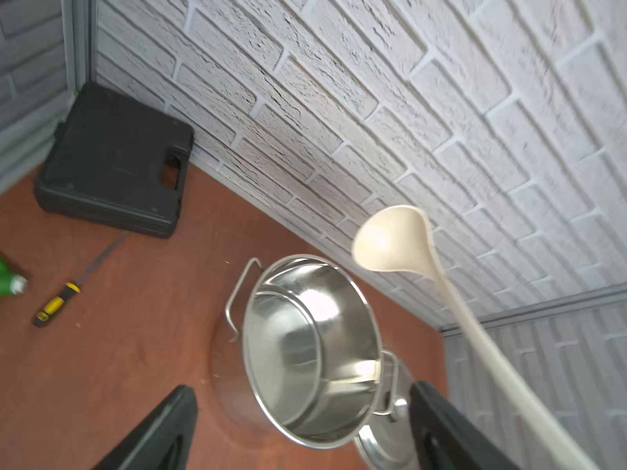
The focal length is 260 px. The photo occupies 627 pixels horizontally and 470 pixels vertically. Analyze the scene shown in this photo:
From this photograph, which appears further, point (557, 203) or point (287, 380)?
point (557, 203)

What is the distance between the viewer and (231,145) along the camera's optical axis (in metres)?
0.590

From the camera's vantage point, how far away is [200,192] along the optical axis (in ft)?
1.889

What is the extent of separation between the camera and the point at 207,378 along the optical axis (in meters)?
0.437

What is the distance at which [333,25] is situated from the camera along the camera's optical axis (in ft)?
1.350

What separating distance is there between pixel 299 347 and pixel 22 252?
1.565 feet

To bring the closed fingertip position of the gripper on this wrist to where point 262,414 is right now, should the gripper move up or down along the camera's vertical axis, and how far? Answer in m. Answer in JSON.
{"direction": "down", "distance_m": 0.163}

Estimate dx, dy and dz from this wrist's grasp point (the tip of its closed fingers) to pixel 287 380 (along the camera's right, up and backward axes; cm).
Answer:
(-5.0, -21.6, -41.9)

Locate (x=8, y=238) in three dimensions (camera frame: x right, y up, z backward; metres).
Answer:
(-0.432, -0.004, -0.358)

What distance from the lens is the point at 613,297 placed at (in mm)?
662

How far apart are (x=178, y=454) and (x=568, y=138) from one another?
2.119ft

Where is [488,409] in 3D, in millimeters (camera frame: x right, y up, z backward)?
(484, -452, -735)

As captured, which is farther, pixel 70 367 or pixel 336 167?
pixel 336 167

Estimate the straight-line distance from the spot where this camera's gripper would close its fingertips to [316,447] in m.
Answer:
0.311

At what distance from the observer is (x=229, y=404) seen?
40.9 centimetres

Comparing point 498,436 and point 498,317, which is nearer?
point 498,436

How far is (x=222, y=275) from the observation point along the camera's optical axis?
0.528 metres

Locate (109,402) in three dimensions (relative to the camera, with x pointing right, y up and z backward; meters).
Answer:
(-0.287, -0.219, -0.354)

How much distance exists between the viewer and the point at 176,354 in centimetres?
42.5

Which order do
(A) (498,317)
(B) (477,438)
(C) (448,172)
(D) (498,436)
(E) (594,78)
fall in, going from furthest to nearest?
(A) (498,317) → (D) (498,436) → (C) (448,172) → (E) (594,78) → (B) (477,438)

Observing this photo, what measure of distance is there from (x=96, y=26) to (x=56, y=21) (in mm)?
58

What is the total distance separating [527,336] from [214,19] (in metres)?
1.023

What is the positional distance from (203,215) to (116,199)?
6.60 inches

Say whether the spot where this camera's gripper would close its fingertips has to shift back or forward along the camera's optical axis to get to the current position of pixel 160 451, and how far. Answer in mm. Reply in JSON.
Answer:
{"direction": "back", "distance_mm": 26}

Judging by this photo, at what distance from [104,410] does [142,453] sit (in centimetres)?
41.7

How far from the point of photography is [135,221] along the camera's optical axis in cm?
43.5

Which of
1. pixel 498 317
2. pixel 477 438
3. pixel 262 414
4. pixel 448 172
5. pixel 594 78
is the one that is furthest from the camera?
pixel 498 317
